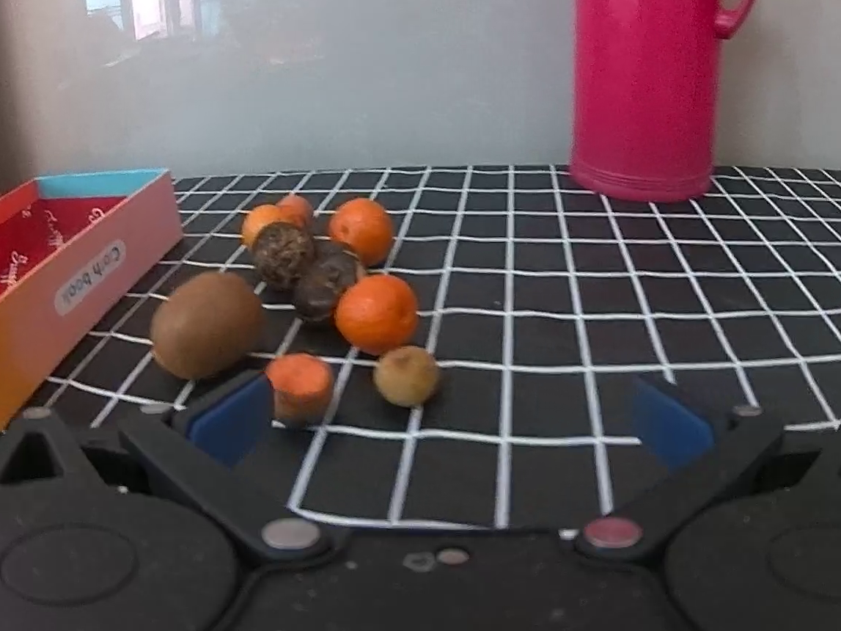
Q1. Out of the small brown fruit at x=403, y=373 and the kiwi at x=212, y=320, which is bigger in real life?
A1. kiwi

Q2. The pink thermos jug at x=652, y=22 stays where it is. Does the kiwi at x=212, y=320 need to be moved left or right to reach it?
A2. right

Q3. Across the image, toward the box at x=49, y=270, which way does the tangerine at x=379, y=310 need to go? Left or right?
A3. left

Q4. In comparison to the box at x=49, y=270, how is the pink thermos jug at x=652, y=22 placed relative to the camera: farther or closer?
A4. farther

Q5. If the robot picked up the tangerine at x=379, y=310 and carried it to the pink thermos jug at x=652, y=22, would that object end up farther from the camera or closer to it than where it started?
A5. farther

